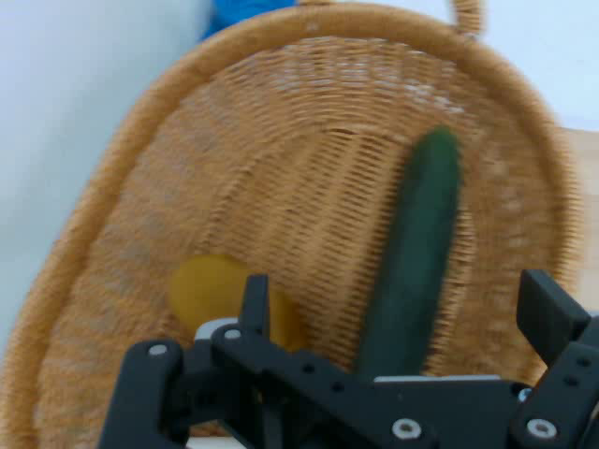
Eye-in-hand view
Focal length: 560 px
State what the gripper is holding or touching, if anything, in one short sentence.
The gripper doesn't appear to be holding anything.
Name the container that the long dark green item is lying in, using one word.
Basket
What's the straight distance from the basket seen at <281, 167> over to the cucumber seen at <416, 253> (m)? Tell me briefly.
Around 0.125 m, point to point.
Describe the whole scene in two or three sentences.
A woven tan wicker basket fills most of the view, with a long dark green cucumber-like item and a rounded yellow item inside it. Black gripper parts with silver screws cross the bottom of the image. Around the basket are pale surfaces, with something bright blue behind its rim at the top.
Guess how far pixel <379, 38> is from the lens. Report lengths in m. Tell me briefly.
0.340 m, roughly.
